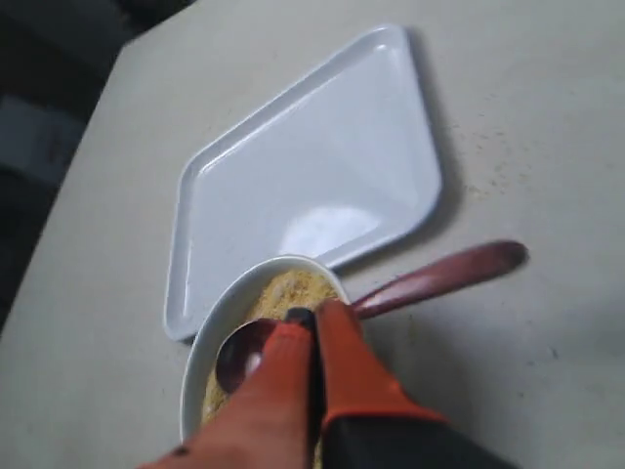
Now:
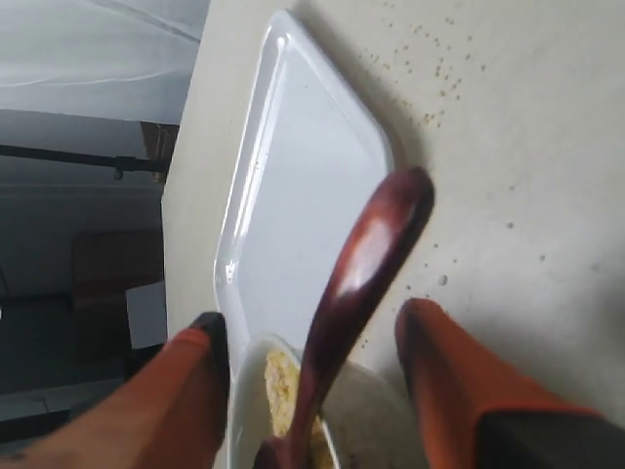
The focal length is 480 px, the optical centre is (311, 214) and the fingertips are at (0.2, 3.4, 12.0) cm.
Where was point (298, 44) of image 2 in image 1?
[398, 58]
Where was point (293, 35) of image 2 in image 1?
[398, 51]
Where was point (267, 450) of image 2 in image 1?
[257, 326]
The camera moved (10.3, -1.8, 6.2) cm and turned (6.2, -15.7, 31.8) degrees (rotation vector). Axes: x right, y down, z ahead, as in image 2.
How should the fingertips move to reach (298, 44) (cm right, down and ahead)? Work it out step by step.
In image 1: (398, 58)
Lens distortion: small
Without the rotation = (398, 58) rotated by (-6.2, 15.7, -31.8) degrees = (444, 45)
Disparity in x = 444 - 298 = 146 px
Pixels from centre = 444 - 311 = 133 px
Depth = (focal length * move right - pixels from centre * move ahead) / disparity = (480 * 10.3 - 133 * 6.2) / 146 = (4944 - 824.6) / 146 = 4119.4 / 146 = 28.2 cm
Right of the camera = (x - centre x) * depth / focal length = (298 - 311) * 28.2 / 480 = -0.8 cm
Down from the camera = (y - centre y) * depth / focal length = (44 - 214) * 28.2 / 480 = -10.0 cm
Offset = (right, down, depth) - fingertips = (-0.8, -10.0, 28.2) - (0.2, 3.4, 12.0) = (-1.0, -13.4, 16.2) cm
Between the fingers? no
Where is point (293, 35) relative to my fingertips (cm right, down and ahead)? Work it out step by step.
In image 1: (398, 51)
Lens distortion: small
Without the rotation = (398, 51) rotated by (-6.2, 15.7, -31.8) degrees = (440, 39)
Disparity in x = 440 - 293 = 147 px
Pixels from centre = 440 - 311 = 129 px
Depth = (focal length * move right - pixels from centre * move ahead) / disparity = (480 * 10.3 - 129 * 6.2) / 147 = (4944 - 799.8) / 147 = 4144.2 / 147 = 28.2 cm
Right of the camera = (x - centre x) * depth / focal length = (293 - 311) * 28.2 / 480 = -1.1 cm
Down from the camera = (y - centre y) * depth / focal length = (35 - 214) * 28.2 / 480 = -10.5 cm
Offset = (right, down, depth) - fingertips = (-1.1, -10.5, 28.2) - (0.2, 3.4, 12.0) = (-1.3, -13.9, 16.2) cm
Between the fingers? no
